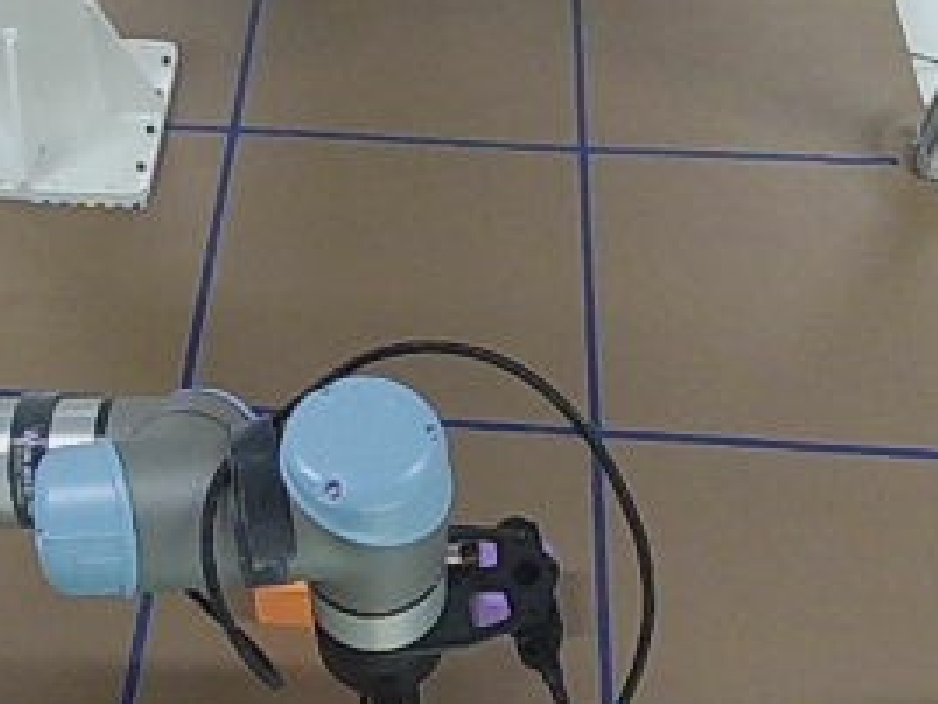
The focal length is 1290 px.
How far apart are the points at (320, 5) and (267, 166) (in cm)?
30.2
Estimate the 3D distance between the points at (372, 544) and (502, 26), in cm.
116.1
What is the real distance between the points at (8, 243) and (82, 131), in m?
0.162
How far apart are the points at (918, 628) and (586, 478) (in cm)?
31.3
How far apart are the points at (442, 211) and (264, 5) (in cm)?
42.1
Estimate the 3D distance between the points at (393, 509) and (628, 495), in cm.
66.3
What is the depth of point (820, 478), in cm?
120.6
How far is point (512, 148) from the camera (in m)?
1.457
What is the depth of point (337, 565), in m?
0.602
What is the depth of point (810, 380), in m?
1.273
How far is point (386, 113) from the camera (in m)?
1.498
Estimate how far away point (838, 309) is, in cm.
132.6
